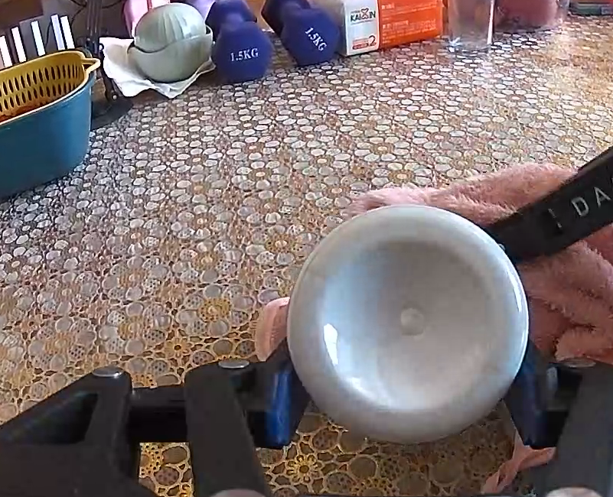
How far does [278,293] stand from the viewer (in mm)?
324

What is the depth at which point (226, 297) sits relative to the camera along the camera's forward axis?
0.33m

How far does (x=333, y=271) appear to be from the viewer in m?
0.11

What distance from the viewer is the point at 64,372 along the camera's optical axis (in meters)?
0.29

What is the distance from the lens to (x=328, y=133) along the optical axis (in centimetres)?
46.6

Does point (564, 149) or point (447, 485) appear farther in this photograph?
point (564, 149)

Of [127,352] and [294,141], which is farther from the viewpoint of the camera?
[294,141]

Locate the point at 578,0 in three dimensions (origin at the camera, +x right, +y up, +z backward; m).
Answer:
(0.367, 0.341, -0.669)

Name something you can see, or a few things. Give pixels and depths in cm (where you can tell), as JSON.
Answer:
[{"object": "patterned tablecloth", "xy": [229, 179], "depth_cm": 42.9}, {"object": "white container", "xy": [409, 336], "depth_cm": 11.3}, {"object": "tissue box", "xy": [390, 11], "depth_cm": 58.5}, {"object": "glass", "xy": [471, 14]}, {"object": "cloth", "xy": [589, 301], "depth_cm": 17.7}]

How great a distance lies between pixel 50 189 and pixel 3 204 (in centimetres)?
4.6

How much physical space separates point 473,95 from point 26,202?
408mm

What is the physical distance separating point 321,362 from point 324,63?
0.53m

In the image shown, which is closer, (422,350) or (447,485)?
(422,350)

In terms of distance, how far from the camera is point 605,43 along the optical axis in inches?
22.95

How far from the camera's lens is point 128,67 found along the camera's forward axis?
58.5 cm

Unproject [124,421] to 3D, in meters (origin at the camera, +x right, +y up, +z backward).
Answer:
(-0.029, -0.027, -0.084)

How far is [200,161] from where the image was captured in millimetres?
455

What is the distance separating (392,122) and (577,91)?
7.42 inches
